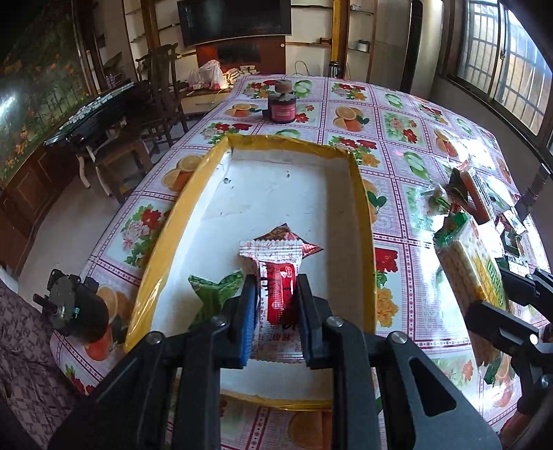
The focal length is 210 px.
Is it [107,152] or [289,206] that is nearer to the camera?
[289,206]

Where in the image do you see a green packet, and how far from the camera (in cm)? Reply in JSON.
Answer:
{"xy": [211, 291], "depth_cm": 15.8}

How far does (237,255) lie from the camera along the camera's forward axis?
0.217 m

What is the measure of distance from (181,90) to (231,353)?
9.189ft

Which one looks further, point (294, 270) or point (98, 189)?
point (98, 189)

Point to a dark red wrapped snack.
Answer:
(304, 242)

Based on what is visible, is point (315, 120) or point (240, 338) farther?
point (315, 120)

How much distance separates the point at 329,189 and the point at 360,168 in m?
0.080

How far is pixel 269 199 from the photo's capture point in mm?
265

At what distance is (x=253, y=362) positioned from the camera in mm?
152

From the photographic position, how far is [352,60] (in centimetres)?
159.9

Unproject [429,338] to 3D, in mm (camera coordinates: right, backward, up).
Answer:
(156, -151, -110)

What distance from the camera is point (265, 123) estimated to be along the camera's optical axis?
1.318 ft

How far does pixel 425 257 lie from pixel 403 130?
0.321 metres

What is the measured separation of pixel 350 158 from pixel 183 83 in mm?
2688

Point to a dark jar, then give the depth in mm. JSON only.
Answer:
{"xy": [282, 107], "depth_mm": 371}

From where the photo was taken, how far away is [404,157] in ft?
1.075

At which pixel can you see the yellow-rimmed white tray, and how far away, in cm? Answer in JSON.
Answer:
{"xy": [365, 222], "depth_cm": 20.4}

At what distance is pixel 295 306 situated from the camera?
0.103m

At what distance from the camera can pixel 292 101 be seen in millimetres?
366

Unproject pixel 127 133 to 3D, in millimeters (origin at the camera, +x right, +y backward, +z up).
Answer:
(-1067, -1152, 687)
